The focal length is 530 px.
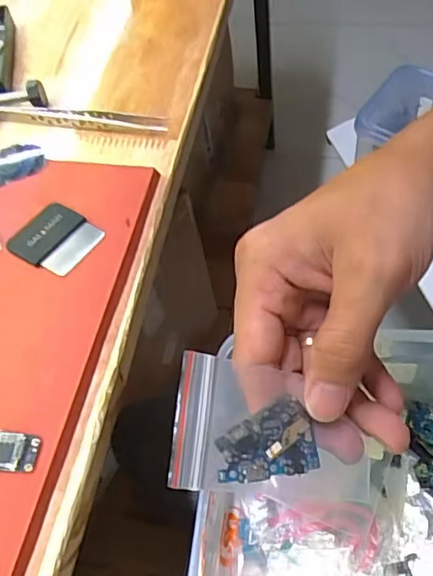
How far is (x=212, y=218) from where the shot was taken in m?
1.061

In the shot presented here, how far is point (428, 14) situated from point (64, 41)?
1478mm

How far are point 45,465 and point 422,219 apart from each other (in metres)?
0.190

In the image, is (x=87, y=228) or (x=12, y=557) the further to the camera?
(x=87, y=228)

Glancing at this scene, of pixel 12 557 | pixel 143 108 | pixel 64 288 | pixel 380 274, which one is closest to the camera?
pixel 380 274

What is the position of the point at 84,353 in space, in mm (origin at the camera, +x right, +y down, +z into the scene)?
(-63, 34, 271)

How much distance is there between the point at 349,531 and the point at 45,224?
24.0 centimetres

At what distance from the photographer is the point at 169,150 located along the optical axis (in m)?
0.359

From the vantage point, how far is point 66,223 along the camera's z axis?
314mm

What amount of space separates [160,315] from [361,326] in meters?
0.608

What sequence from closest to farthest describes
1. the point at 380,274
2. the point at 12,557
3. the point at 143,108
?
the point at 380,274
the point at 12,557
the point at 143,108

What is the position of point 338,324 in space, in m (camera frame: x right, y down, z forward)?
(0.047, 0.015, 0.197)

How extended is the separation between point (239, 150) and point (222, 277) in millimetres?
316

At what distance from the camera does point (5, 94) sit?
38.3 centimetres

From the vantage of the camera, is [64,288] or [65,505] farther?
[64,288]

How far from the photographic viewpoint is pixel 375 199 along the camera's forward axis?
20.6 centimetres

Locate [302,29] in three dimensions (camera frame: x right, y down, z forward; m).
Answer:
(0.232, -0.657, 1.437)

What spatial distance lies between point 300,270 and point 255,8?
94.5cm

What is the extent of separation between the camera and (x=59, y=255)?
0.303 meters

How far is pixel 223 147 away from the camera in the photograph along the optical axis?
111.1 cm

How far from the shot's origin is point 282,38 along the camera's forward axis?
5.456ft

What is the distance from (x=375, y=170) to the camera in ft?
0.715
